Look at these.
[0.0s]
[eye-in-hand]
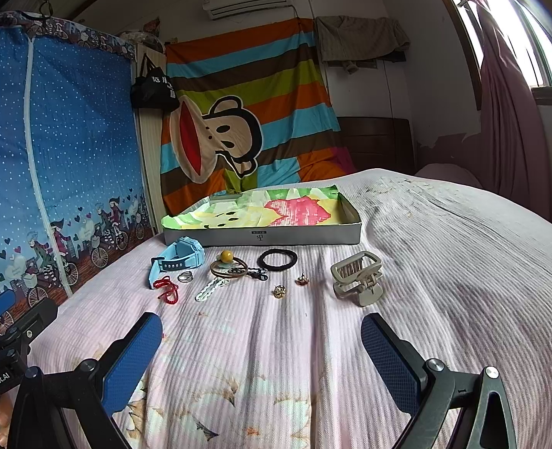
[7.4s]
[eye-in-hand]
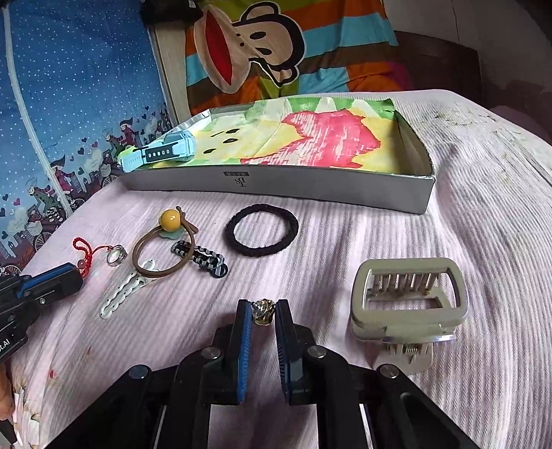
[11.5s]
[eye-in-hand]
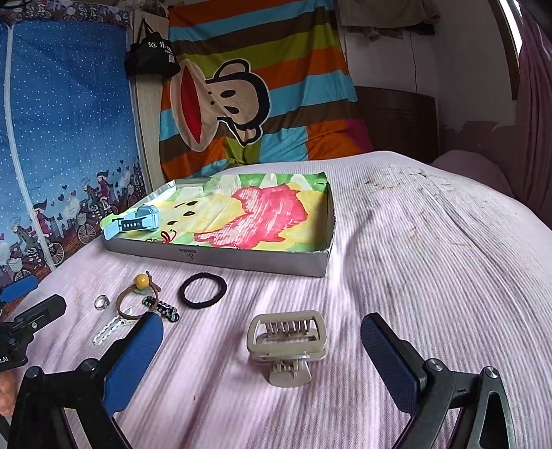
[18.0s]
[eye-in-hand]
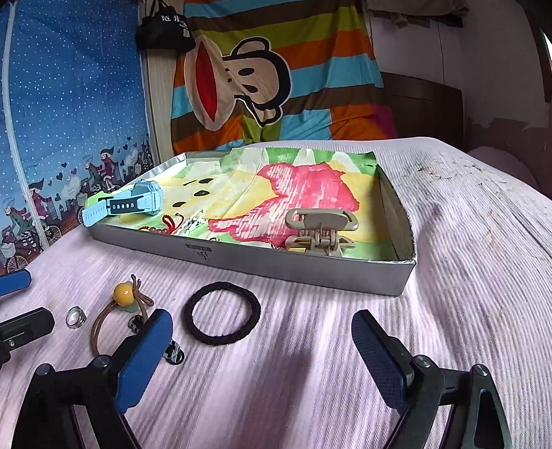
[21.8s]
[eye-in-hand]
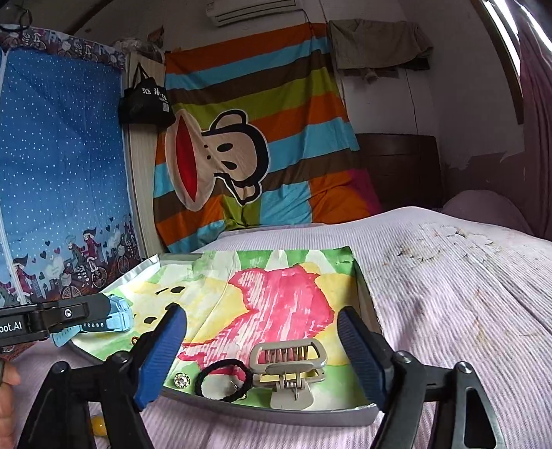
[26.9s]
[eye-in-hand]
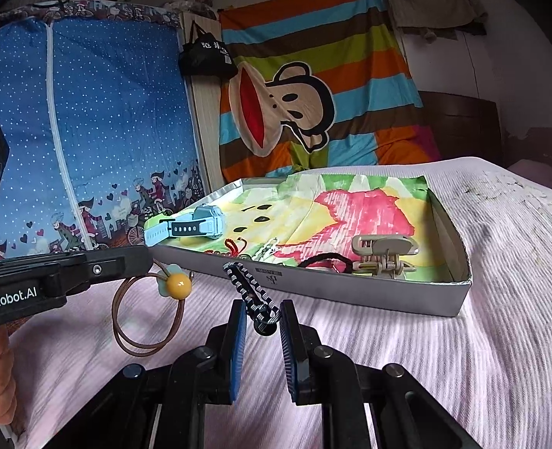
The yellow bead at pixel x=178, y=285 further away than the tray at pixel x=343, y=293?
no
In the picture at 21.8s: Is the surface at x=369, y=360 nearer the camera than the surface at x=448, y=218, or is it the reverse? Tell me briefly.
The surface at x=369, y=360 sits closer.
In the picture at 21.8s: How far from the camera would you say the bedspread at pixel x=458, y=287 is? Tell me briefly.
I'd say 0.22 m.
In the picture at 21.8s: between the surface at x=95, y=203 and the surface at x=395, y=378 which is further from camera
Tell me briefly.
The surface at x=95, y=203.
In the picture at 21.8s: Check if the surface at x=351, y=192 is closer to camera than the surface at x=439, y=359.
no
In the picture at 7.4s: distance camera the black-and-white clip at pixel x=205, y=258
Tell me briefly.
Roughly 0.16 m from the viewpoint.
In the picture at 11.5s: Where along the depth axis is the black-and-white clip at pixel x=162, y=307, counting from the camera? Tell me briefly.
Looks like 0.22 m.
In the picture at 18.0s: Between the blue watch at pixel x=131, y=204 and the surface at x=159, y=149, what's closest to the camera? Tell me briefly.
The blue watch at pixel x=131, y=204 is in front.
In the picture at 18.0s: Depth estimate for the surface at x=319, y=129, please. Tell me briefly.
Roughly 1.16 m.
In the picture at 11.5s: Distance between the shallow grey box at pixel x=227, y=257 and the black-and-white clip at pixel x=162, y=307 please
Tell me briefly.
~0.09 m
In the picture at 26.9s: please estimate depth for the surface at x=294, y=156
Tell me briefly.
Close to 1.28 m.
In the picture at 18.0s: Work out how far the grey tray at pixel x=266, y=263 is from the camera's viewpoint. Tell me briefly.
Approximately 0.17 m.
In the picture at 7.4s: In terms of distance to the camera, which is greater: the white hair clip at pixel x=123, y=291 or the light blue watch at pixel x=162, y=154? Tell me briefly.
The light blue watch lies farther out.
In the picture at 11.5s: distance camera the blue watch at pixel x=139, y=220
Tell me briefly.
It's roughly 0.32 m from the lens.
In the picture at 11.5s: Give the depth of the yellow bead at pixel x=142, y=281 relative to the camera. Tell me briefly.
Its depth is about 0.23 m.
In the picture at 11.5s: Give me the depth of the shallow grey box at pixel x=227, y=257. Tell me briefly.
Roughly 0.26 m.
